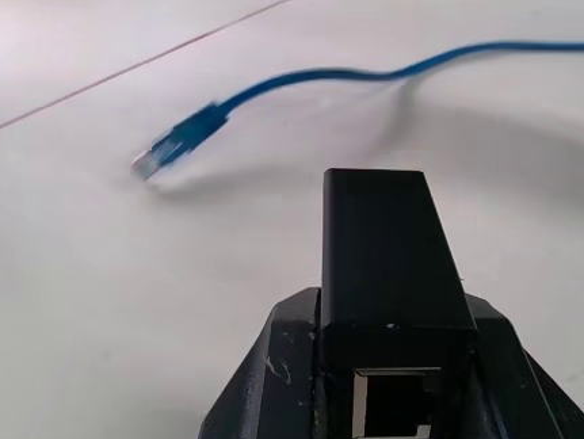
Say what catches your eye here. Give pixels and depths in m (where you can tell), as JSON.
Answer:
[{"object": "blue Ethernet cable", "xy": [435, 63]}, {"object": "small black box", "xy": [388, 274], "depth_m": 0.074}]

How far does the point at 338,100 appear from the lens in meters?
0.258

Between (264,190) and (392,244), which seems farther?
(264,190)

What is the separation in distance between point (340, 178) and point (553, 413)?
5.2 centimetres

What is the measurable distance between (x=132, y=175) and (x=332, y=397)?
0.521ft

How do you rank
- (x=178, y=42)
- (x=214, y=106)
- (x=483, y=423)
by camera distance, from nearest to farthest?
(x=483, y=423) → (x=214, y=106) → (x=178, y=42)

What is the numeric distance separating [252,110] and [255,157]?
3.8cm

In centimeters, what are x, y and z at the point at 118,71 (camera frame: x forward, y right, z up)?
(27.9, -8.6, 7.4)

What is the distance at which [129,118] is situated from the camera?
0.241m

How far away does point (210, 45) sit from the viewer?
0.308 m

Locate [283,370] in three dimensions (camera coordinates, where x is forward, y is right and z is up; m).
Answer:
(0.067, -0.001, -0.019)

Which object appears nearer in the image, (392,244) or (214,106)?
(392,244)

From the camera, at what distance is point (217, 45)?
0.308 m

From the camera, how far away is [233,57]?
0.294 m

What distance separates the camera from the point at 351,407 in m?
0.068

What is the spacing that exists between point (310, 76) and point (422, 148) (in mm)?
79

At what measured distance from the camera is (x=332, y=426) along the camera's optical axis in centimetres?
6.9

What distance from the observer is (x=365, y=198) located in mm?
90
